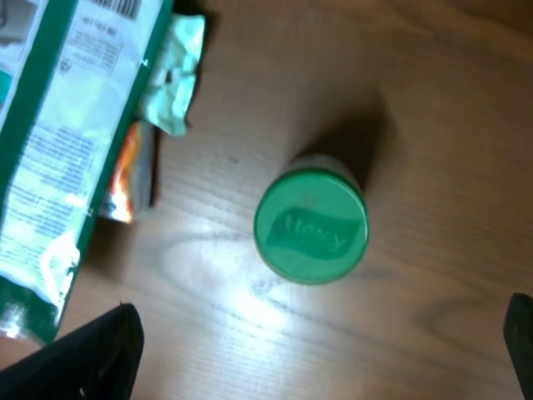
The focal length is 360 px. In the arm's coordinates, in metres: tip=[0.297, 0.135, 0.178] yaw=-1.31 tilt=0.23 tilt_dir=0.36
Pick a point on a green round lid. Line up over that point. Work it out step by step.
Green round lid: at (312, 212)
Spot straight below the gripper: (320, 226)
Error right in the picture ~ -0.004 m
Error up in the picture ~ 0.007 m
Picture right, in the arm's axes = (cos(yaw), sin(yaw)) = (cos(-1.31), sin(-1.31)) = (0.258, -0.966)
Picture up, in the arm's axes = (-sin(yaw), cos(yaw)) = (0.966, 0.258)
Move = error right * picture right + error up * picture up = -0.004 * (0.258, -0.966) + 0.007 * (0.966, 0.258) = (0.006, 0.006) m
Goal = tip + move = (0.297, 0.135) + (0.006, 0.006) = (0.303, 0.141) m
Distance to move = sqrt(0.006**2 + 0.006**2) = 0.008 m
Lined up already (within 0.02 m)? 0.008 < 0.02, so yes
